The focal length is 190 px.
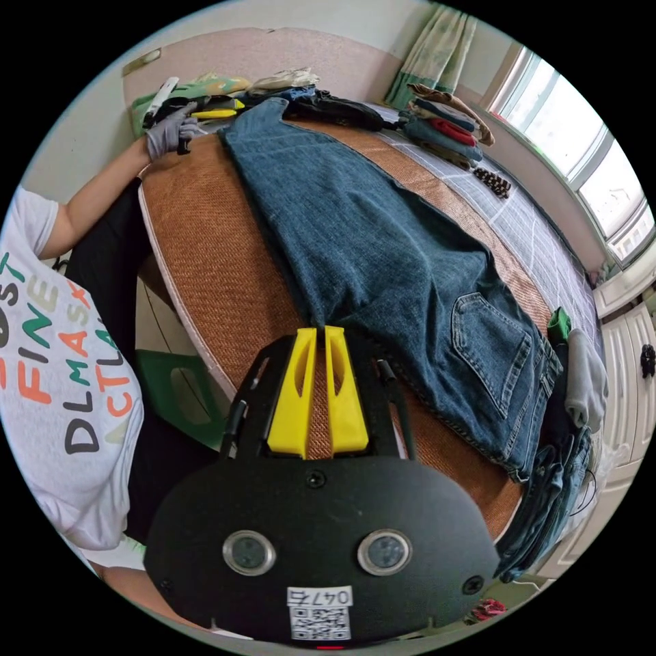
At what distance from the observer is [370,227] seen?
14.31 inches

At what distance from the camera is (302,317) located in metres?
0.310

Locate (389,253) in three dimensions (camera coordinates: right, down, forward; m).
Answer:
(0.110, -0.154, 0.336)

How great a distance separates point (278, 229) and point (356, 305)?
209mm

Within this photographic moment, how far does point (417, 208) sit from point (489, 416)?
1.810 ft

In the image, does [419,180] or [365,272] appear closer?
[365,272]

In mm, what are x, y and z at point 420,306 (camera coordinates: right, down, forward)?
(145, -47, 291)

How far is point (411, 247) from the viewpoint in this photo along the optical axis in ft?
1.133

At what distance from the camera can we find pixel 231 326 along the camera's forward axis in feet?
0.965

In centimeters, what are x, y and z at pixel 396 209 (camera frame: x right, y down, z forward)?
(17.7, -33.9, 43.8)

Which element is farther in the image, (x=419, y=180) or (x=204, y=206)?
(x=419, y=180)

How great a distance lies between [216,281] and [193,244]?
0.394ft

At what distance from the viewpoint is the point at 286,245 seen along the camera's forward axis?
0.315m

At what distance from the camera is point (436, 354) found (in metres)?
0.318

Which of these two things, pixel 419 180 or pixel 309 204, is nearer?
pixel 309 204

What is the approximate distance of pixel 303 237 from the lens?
330 millimetres

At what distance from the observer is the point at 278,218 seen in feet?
1.093

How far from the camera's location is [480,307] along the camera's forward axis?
0.387 meters

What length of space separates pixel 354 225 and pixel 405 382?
1.057ft

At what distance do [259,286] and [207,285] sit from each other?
0.101 m

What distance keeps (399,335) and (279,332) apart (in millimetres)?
188
